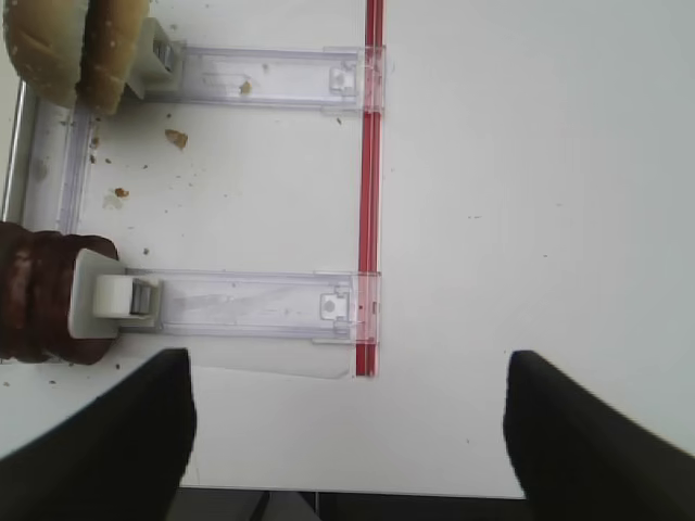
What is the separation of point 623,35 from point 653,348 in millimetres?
181

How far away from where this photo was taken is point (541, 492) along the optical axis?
100mm

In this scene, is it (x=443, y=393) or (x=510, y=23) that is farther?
(x=510, y=23)

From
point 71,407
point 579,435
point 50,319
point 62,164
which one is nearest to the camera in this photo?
point 579,435

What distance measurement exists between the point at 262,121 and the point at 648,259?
0.748 ft

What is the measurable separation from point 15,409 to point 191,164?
15.5cm

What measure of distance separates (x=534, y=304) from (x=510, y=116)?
107mm

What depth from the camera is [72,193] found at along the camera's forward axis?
0.294 meters

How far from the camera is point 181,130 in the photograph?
301mm

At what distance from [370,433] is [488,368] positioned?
0.230 feet

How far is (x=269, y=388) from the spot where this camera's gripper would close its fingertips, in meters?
0.168

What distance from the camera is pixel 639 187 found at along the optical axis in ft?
0.982

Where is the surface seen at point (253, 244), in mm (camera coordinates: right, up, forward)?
(-53, 0, 290)

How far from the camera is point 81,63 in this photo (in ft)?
0.770

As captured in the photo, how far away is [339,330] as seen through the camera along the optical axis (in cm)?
28.2

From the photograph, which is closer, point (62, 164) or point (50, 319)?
point (50, 319)

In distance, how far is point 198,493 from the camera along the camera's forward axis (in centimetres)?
26.9

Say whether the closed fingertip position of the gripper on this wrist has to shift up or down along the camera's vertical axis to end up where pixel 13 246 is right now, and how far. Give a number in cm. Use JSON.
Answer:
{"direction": "up", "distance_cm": 3.2}

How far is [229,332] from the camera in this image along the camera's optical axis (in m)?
0.281

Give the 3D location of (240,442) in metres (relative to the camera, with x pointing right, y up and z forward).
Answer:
(-0.056, -0.101, 0.272)

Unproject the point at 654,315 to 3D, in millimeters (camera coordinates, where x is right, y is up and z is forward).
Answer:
(163, -38, 287)

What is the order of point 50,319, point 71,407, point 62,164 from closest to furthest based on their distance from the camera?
point 50,319 < point 71,407 < point 62,164

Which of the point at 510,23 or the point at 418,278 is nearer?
the point at 418,278

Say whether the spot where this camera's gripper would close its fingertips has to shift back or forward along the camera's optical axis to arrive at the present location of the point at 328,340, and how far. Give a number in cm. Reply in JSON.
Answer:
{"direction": "forward", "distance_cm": 16.1}

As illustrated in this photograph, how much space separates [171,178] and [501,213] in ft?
0.606

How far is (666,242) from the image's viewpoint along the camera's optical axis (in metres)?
0.294

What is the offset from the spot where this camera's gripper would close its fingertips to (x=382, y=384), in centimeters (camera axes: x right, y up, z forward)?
(1.7, -4.1, 15.9)
